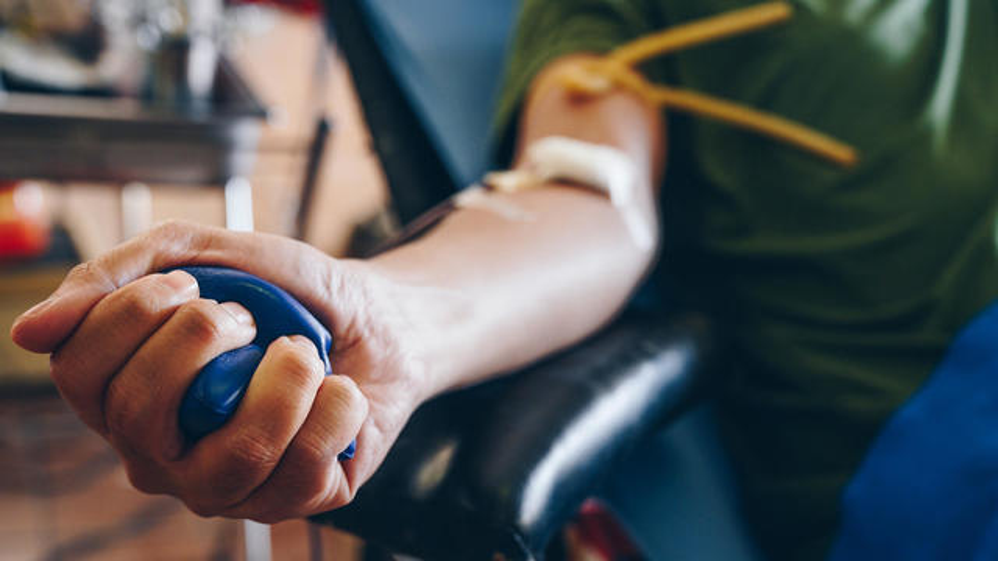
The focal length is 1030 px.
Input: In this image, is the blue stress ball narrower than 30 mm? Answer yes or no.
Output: no
